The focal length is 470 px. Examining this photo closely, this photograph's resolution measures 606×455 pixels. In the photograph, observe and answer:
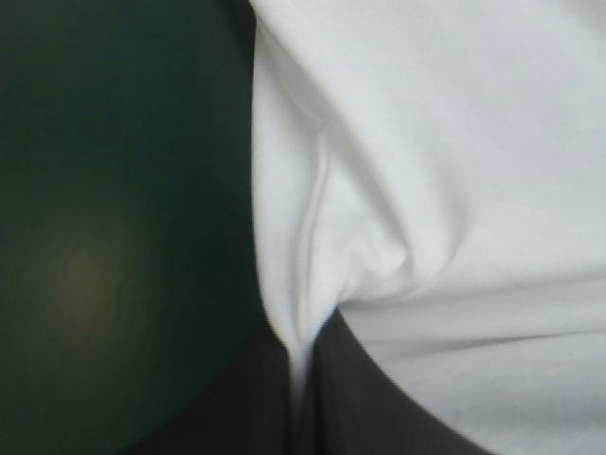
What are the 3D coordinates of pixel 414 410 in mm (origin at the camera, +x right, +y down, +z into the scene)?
(17, 31, 70)

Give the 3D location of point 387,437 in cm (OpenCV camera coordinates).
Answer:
(1.2, 3.1, 6.2)

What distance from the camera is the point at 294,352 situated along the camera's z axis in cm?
9.9

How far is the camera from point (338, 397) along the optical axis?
0.073m

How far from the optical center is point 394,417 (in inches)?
2.65

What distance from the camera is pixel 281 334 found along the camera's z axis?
0.094 m

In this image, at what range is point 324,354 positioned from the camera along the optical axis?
87mm

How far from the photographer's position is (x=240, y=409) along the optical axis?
2.72 inches

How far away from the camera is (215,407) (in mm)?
70

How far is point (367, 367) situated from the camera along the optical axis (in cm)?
8.3

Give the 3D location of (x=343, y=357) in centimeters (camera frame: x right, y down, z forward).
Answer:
(0.8, 2.8, 8.6)

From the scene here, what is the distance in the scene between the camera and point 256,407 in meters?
0.070
